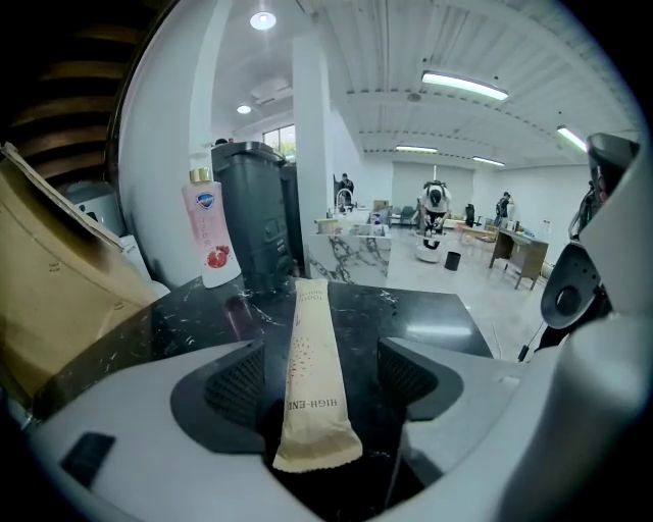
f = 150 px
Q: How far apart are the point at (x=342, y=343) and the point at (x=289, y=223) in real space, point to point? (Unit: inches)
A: ~51.1 in
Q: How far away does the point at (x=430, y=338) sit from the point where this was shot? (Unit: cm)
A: I'd estimate 14.2 cm.
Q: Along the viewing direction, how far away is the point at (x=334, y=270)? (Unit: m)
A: Roughly 0.907 m.
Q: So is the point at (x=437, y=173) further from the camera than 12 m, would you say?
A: No.
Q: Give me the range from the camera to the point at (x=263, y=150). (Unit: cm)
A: It's roughly 72.2 cm from the lens.
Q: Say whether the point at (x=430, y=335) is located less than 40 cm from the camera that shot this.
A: Yes.
